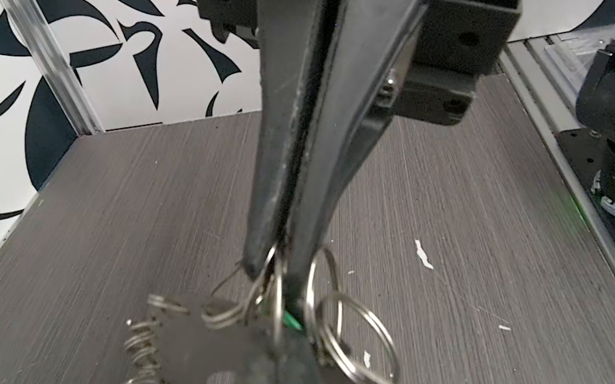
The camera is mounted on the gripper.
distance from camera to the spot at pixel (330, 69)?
The estimated depth of the spot at pixel (330, 69) from the camera is 10.3 cm.
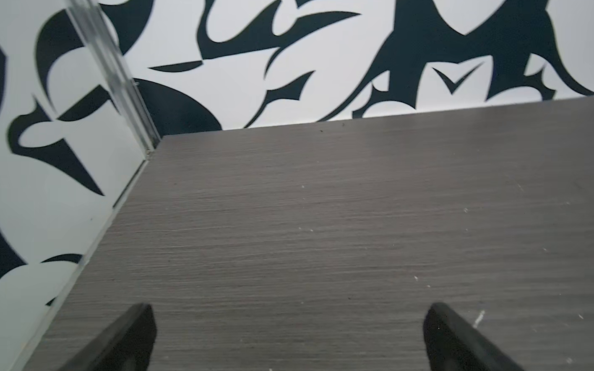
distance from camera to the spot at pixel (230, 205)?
The estimated depth of the spot at pixel (230, 205) from the camera is 39.7 cm.
